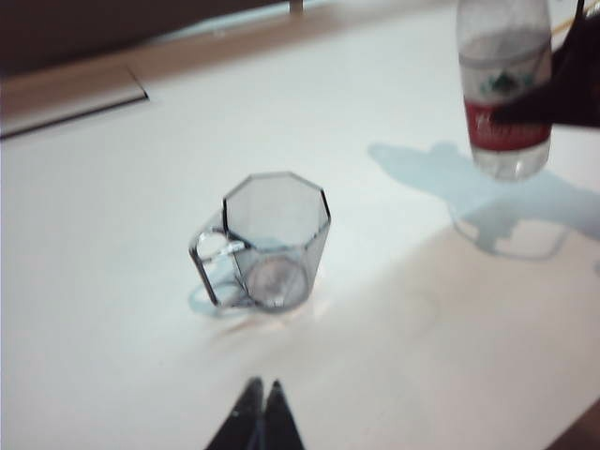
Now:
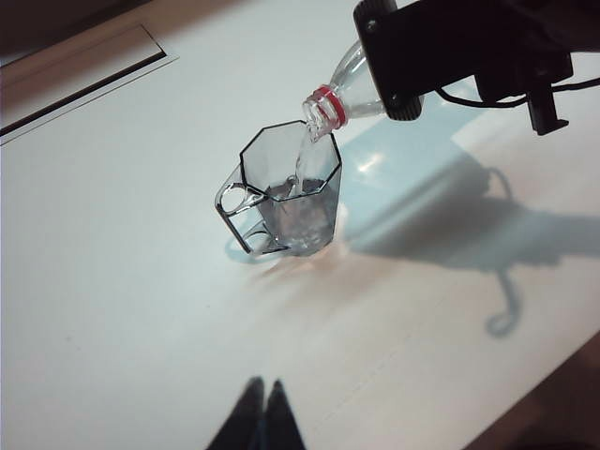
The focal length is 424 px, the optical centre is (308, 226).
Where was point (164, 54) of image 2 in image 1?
[147, 98]
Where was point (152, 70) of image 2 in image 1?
[130, 111]
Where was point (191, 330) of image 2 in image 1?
[140, 390]
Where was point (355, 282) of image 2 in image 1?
[328, 347]
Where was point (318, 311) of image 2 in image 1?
[286, 377]
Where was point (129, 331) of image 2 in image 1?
[66, 386]
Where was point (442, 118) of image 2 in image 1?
[418, 190]
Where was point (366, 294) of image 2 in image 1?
[338, 362]
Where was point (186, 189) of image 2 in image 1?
[153, 233]
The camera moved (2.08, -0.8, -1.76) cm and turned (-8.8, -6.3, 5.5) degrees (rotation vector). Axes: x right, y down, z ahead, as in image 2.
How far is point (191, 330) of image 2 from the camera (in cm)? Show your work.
Same point in image 1: (140, 390)
Lens distortion: small
Corrected for the turn = (140, 390) rotated by (8.8, 6.3, -5.5) degrees = (210, 326)
Disparity in x = 210 - 191 = 19 px
Pixels from centre = 210 - 308 = -98 px
Depth = (focal length * move right - pixels from centre * move ahead) / disparity = (424 * 2.08 - (-98) * (-1.76)) / 19 = (881.92 - 172.48) / 19 = 709.44 / 19 = 37.3 cm
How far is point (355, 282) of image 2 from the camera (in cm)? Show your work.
Same point in image 1: (328, 347)
Lens distortion: small
Corrected for the turn = (328, 347) rotated by (8.8, 6.3, -5.5) degrees = (382, 275)
Disparity in x = 382 - 355 = 27 px
Pixels from centre = 382 - 308 = 74 px
Depth = (focal length * move right - pixels from centre * move ahead) / disparity = (424 * 2.08 - 74 * (-1.76)) / 27 = (881.92 - (-130.24)) / 27 = 1012.16 / 27 = 37.5 cm
